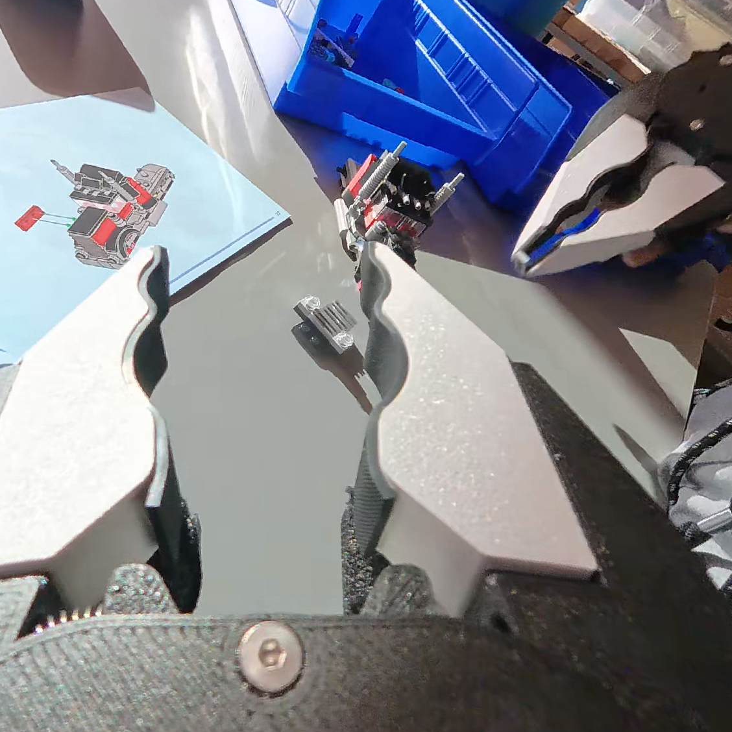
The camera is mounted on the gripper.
distance camera to the surface at (531, 382): 10 cm.
distance camera to the surface at (43, 477): 7 cm.
distance camera to the surface at (298, 107): 37 cm.
distance camera to the surface at (295, 152): 35 cm.
distance camera to the surface at (292, 145): 36 cm.
distance camera to the surface at (167, 726): 5 cm.
Distance (the surface at (531, 382), the surface at (292, 145)): 32 cm.
